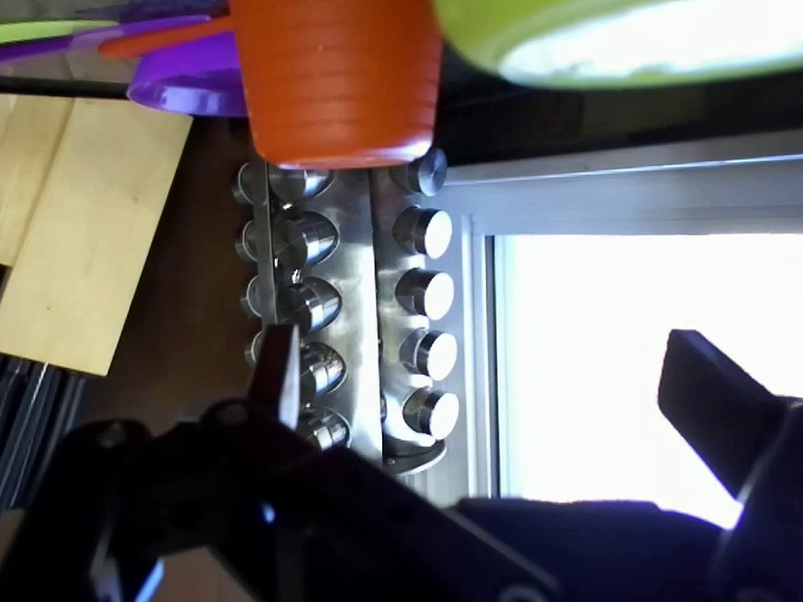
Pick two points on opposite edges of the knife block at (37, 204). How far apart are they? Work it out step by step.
True size ~ 19.5 cm
Edges: (1, 352), (64, 98)
Apparent size = sqrt((64 - 1)**2 + (352 - 98)**2) = 262 px
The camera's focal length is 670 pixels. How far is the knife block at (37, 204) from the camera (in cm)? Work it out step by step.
Distance = focal length * true size / apparent size = 670 * 19.5 / 262 = 49.9 cm
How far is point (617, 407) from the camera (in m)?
0.690
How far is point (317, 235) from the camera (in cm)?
57.3
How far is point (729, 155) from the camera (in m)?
0.457
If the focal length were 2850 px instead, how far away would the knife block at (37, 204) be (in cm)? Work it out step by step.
Distance = focal length * true size / apparent size = 2850 * 19.5 / 262 = 212.1 cm
